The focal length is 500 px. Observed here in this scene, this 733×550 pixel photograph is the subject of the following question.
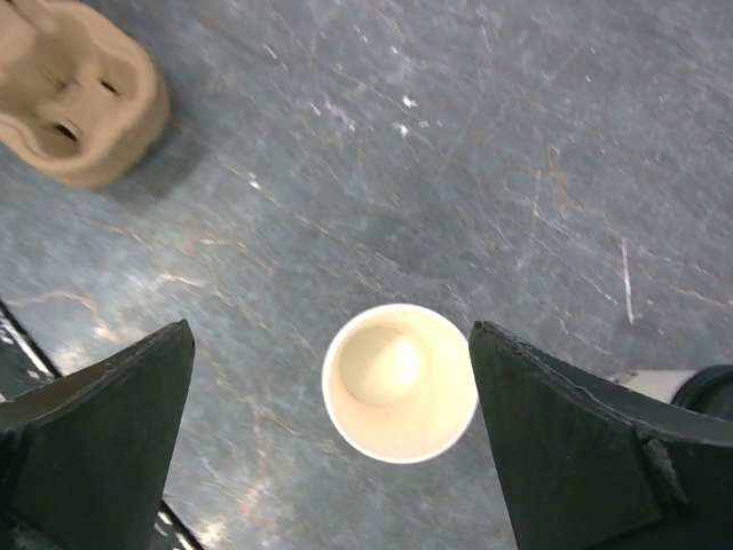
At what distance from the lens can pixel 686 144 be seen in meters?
0.43

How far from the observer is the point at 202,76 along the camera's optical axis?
1.301ft

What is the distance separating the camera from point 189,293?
380mm

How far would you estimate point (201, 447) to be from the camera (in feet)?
1.21

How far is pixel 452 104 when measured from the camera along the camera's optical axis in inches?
16.34

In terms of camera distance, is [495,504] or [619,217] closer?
[495,504]

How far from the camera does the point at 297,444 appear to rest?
0.38m

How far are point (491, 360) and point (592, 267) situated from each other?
0.32m

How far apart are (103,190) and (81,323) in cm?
10.6

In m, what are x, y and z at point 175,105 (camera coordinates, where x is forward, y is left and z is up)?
(0.392, 0.155, 0.137)

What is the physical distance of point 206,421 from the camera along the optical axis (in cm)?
37.2

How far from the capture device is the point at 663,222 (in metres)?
0.42

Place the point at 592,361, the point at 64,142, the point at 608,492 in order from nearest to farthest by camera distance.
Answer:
the point at 608,492 < the point at 64,142 < the point at 592,361

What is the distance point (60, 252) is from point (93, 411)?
13.71 inches

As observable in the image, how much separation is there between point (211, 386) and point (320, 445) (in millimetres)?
95

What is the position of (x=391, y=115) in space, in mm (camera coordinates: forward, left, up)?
(409, -20, 131)

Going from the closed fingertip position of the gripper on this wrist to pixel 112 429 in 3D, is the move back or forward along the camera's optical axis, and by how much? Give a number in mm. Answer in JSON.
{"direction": "back", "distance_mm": 56}

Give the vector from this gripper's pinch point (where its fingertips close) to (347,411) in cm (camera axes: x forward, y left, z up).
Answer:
(14.9, 0.1, -6.5)

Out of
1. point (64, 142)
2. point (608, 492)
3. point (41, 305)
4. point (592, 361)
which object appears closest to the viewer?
point (608, 492)

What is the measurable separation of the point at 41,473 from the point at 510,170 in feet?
1.31

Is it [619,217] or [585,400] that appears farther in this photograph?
[619,217]

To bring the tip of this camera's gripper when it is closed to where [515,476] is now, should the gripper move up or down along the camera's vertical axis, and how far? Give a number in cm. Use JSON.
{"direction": "down", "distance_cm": 2.9}

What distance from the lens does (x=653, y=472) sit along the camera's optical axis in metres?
0.07

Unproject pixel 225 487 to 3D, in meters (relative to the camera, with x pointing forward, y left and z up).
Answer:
(0.369, 0.108, -0.162)

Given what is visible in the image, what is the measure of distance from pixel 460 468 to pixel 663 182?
0.29 metres

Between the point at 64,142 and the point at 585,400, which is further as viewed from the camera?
the point at 64,142

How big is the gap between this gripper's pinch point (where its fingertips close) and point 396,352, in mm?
241
